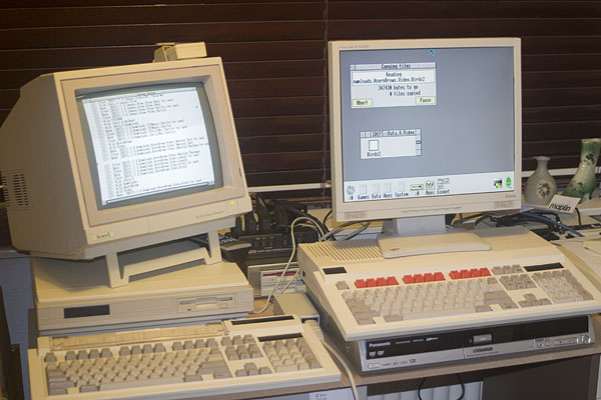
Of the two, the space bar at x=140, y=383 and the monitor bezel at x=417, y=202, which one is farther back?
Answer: the monitor bezel
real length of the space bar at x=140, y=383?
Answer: 0.13m
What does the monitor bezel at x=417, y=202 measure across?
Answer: 0.42m
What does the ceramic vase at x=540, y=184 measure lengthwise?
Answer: 0.11m
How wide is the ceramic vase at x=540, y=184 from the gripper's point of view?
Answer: 0.07m
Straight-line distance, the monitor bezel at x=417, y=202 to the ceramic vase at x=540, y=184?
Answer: 0.57m
